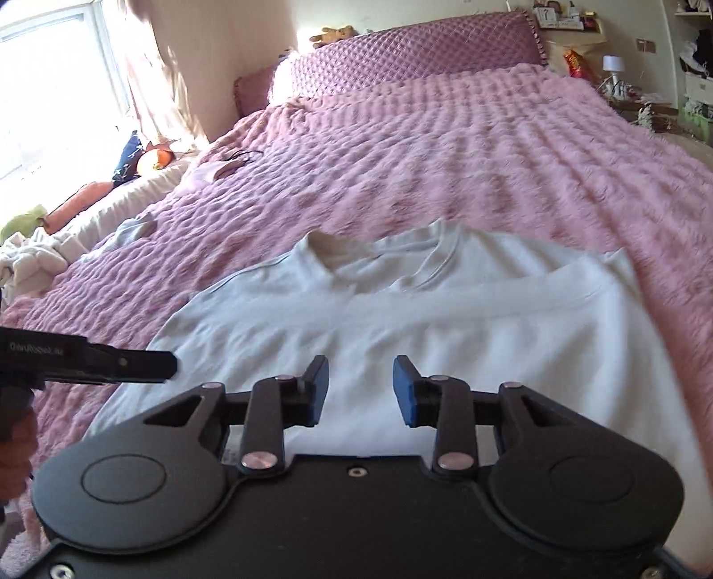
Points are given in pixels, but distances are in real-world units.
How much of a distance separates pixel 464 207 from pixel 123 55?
190.0 cm

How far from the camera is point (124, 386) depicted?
27.1 centimetres

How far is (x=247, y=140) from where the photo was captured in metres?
1.486

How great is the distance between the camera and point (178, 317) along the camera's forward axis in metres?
0.346

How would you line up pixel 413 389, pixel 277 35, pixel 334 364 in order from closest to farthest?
pixel 413 389 < pixel 334 364 < pixel 277 35

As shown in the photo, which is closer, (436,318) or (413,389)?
(413,389)

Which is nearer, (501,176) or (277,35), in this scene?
(501,176)

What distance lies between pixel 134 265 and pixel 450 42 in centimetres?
179.6

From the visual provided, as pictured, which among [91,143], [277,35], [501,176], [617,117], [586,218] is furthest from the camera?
[277,35]

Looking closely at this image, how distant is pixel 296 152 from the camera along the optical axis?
105.8 centimetres

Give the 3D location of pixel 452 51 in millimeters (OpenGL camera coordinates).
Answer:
(500, 1262, -1411)

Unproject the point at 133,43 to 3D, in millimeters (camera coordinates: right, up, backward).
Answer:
(-1184, 1268, -1070)

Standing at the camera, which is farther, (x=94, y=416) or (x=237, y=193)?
(x=237, y=193)

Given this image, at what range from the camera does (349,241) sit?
0.384m

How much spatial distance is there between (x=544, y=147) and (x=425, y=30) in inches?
57.20

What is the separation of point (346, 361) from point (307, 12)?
2349 mm

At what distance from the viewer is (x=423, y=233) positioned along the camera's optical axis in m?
0.355

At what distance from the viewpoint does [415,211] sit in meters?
0.424

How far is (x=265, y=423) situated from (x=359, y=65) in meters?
1.985

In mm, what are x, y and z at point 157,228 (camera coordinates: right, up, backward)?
(-605, 172, -852)

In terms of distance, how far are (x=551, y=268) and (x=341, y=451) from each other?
218 mm

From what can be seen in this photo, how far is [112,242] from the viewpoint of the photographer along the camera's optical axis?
0.808m

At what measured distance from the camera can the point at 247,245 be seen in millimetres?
489
